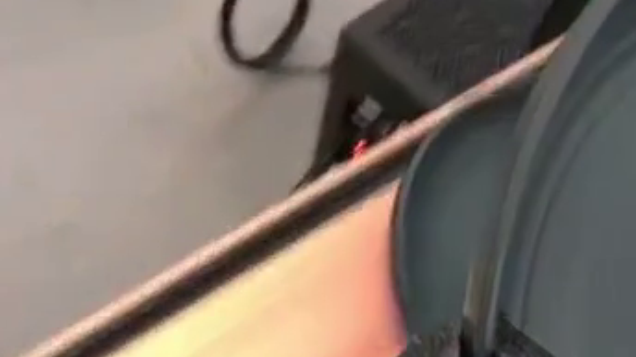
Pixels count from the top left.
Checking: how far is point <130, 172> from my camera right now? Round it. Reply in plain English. The camera is separated from point <130, 172> by 1.24 meters.
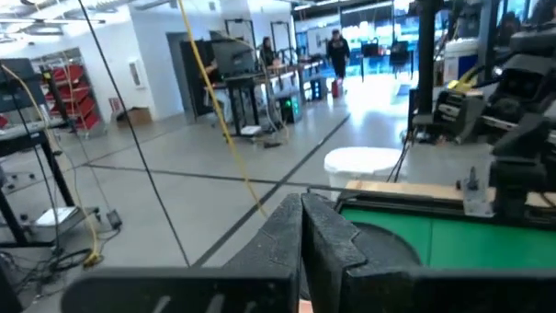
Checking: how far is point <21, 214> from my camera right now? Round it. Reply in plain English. The camera is separated from point <21, 214> by 2.80 meters.
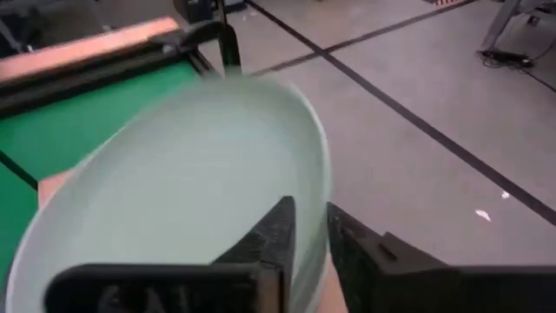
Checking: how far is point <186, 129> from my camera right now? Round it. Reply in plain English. The camera is separated from point <186, 129> by 0.21 meters.
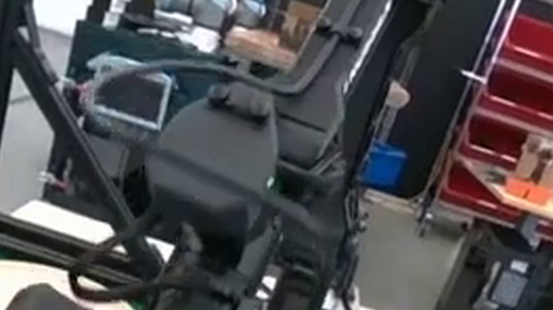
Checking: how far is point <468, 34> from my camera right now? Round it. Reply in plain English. The camera is separated from point <468, 34> by 3.78 meters.
